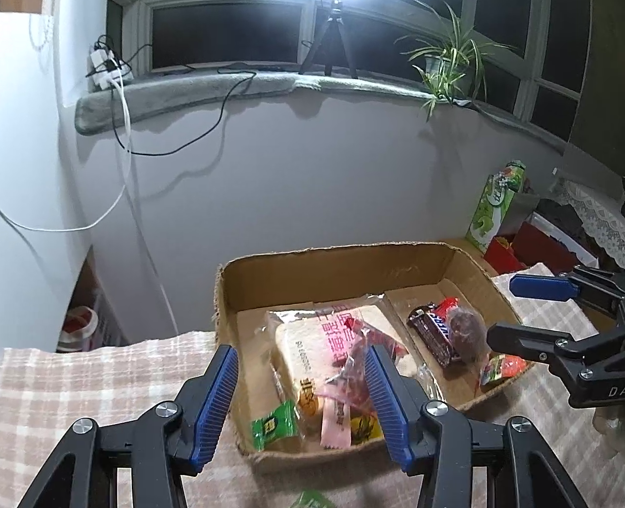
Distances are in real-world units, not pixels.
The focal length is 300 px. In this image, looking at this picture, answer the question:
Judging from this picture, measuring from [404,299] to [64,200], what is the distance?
1.983ft

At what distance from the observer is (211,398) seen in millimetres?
81

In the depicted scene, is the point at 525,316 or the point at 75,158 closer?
the point at 525,316

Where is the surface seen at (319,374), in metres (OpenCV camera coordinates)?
(0.005, 0.082, 0.192)

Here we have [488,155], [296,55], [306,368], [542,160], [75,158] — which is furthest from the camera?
[296,55]

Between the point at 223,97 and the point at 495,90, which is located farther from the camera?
the point at 495,90

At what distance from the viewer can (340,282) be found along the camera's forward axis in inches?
11.82

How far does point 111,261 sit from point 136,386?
515 millimetres

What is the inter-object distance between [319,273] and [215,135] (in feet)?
1.300

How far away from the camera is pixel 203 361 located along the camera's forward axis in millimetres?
236

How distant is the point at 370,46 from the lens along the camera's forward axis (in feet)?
3.799

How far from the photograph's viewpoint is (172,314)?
0.734 meters

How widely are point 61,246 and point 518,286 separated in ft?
2.165

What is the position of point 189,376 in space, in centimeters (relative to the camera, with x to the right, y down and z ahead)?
(-10.5, 10.3, 22.3)

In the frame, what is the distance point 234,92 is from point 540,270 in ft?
2.060

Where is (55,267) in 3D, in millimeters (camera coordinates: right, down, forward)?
(-445, 13, 376)

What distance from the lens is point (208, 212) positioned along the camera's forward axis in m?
0.616

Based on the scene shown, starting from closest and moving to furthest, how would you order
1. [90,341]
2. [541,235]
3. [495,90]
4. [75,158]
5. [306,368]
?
1. [306,368]
2. [75,158]
3. [90,341]
4. [541,235]
5. [495,90]

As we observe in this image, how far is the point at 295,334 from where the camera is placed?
21.2 centimetres

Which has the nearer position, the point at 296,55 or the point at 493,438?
the point at 493,438

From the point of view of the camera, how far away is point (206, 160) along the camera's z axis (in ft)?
1.803

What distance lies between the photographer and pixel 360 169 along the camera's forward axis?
671mm

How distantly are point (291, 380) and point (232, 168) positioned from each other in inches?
19.35
